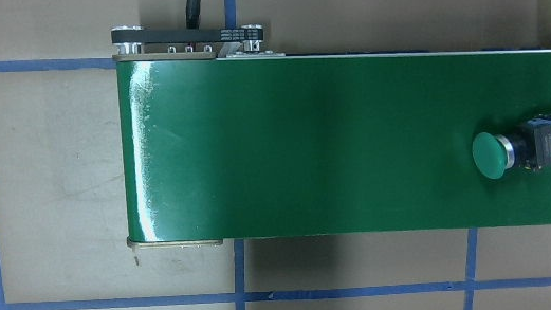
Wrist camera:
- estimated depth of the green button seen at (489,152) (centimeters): 39.9
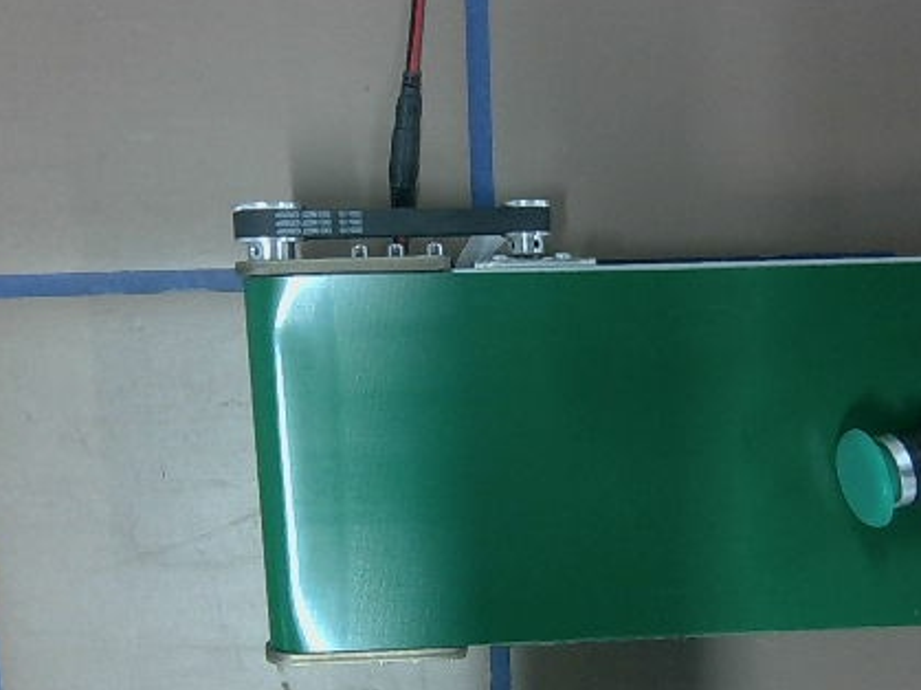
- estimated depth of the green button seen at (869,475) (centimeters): 39.2
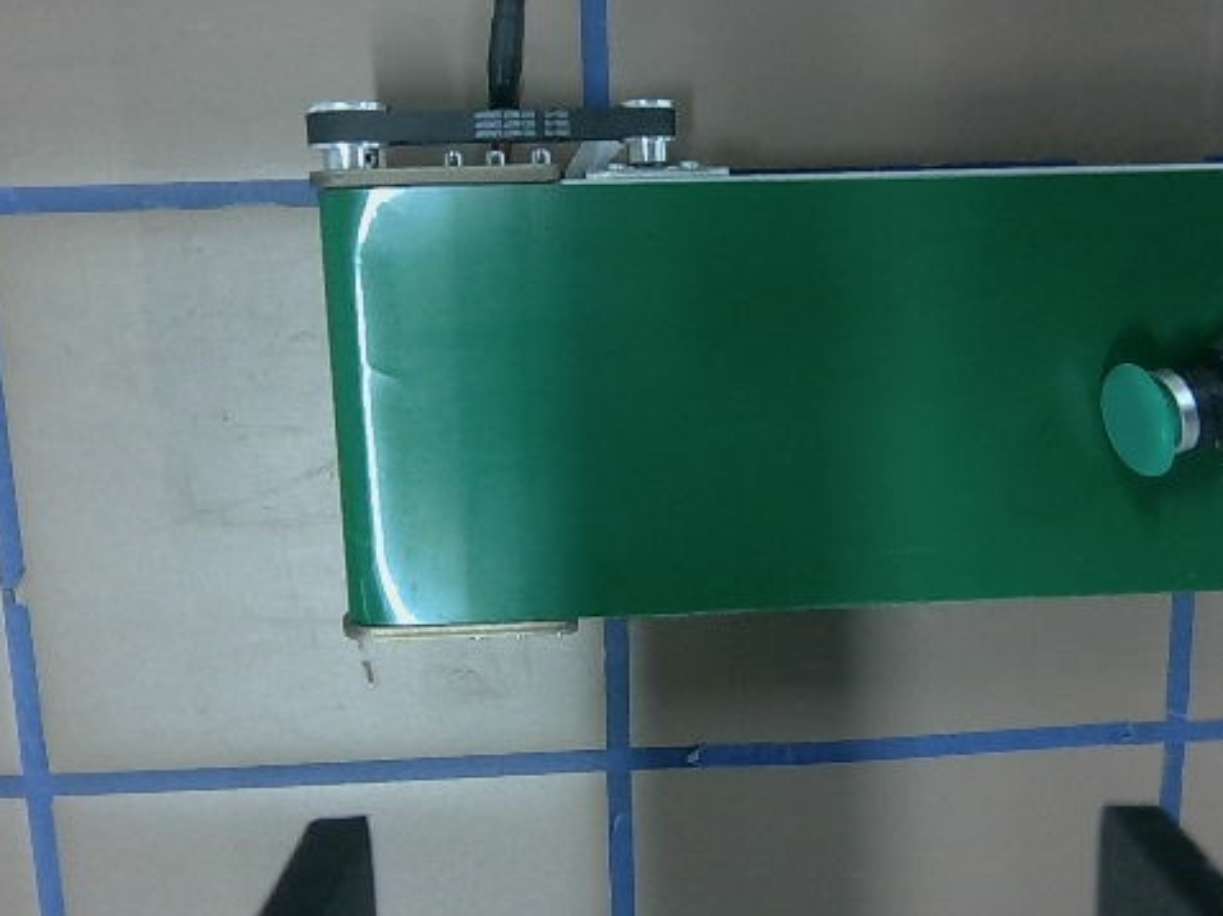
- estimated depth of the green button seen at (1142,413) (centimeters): 39.6
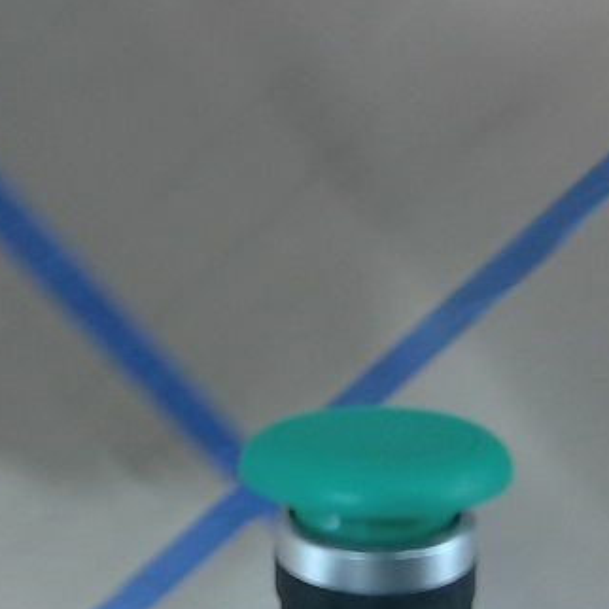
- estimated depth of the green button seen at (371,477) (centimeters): 12.9
